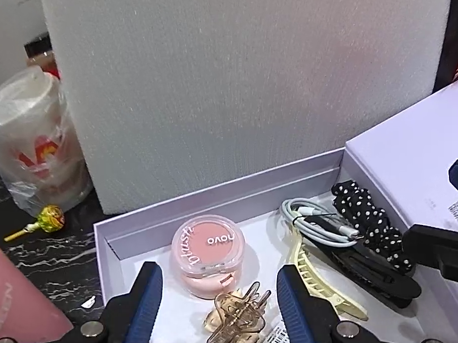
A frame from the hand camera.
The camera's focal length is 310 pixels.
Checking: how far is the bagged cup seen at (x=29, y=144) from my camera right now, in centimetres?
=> 23.5 cm
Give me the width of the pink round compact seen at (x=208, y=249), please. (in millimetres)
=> 53 mm
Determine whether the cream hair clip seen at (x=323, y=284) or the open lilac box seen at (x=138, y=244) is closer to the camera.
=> the cream hair clip
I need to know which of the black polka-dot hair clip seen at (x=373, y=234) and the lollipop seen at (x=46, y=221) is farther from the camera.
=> the lollipop
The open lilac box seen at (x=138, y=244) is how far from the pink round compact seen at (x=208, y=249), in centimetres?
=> 6.5 cm
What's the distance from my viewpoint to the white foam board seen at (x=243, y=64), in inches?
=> 8.4 in
